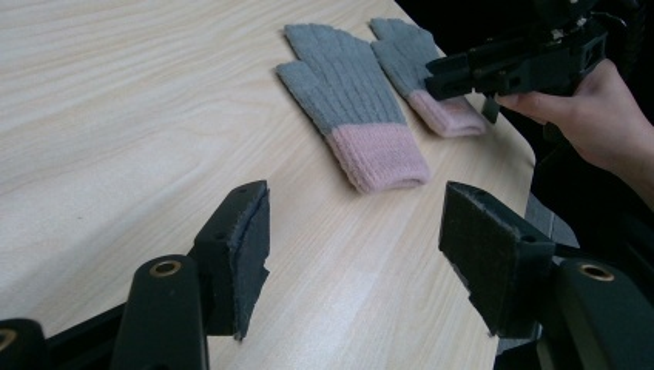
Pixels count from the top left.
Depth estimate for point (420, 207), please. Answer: 261 mm
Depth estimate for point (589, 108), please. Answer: 278 mm
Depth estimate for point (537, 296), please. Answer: 71 mm
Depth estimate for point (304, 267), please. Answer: 190 mm
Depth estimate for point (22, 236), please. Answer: 134 mm
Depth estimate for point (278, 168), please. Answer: 211 mm
